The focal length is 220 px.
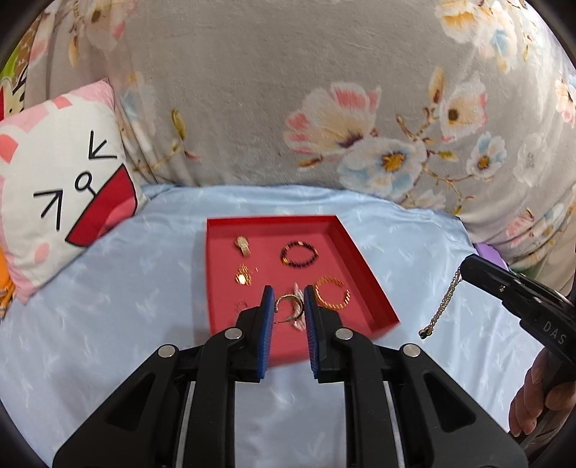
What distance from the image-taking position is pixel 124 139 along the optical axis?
1.240ft

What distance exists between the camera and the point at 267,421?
0.18 meters

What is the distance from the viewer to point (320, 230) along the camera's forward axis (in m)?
0.44

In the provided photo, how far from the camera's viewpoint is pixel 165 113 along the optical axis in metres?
0.34

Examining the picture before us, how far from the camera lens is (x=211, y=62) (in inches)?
11.11

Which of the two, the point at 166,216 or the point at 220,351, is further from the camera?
the point at 166,216

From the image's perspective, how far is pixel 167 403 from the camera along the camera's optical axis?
0.142ft

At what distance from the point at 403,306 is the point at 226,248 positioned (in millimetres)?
327

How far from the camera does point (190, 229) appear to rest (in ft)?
1.23

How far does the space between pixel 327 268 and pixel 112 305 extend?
359 millimetres

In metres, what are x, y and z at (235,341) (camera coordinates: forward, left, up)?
(0.073, 0.020, -0.040)

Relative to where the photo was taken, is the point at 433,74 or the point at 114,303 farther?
the point at 433,74

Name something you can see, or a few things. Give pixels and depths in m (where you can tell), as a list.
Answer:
- dark bead bracelet (298,255)
- chain (441,309)
- gold pendant (243,276): 0.333 m
- red tray (215,273): 0.329 m
- gold ring (243,246)
- gold hoop earring (288,306)

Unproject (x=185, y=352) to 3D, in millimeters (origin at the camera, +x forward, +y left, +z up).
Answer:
(70, 39, -46)

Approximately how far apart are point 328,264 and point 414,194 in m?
0.36

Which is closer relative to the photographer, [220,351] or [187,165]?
[220,351]

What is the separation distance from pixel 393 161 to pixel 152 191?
22.20 inches

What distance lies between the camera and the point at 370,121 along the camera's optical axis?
0.39 metres
